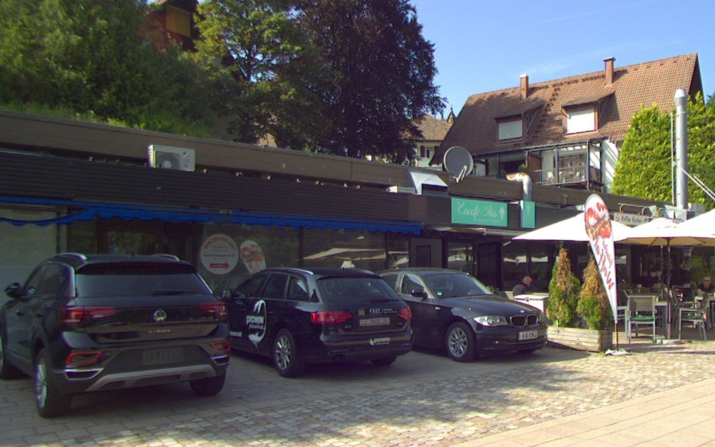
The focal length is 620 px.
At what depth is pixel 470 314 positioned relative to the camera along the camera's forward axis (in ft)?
30.6

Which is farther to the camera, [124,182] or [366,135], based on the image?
[366,135]

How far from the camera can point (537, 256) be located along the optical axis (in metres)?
20.7

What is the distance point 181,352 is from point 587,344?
274 inches

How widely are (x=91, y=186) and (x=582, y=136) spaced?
35.4m

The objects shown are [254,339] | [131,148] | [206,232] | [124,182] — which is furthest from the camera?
[131,148]

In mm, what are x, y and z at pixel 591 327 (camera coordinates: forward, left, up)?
(10221, -4040, -1723)

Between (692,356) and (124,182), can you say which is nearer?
(692,356)

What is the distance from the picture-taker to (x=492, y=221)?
15808 mm

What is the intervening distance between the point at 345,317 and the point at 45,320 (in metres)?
3.30

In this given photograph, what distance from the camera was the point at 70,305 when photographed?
6053 mm

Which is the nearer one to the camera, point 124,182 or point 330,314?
point 330,314

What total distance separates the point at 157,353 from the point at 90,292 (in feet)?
2.69

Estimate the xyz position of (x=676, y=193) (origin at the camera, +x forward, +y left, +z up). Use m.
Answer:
(29.34, -15.85, 1.46)

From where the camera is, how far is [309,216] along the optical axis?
1285 centimetres

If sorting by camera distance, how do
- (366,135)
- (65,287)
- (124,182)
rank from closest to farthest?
(65,287)
(124,182)
(366,135)

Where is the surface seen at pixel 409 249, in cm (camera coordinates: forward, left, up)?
(1697, -146, -68)

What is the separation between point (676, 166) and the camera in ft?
97.1

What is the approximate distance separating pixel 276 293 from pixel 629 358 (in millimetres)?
5529

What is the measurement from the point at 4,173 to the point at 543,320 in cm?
854

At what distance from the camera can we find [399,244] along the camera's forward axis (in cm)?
1921

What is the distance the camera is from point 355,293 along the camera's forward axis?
8.96m

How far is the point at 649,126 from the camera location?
31.0 meters
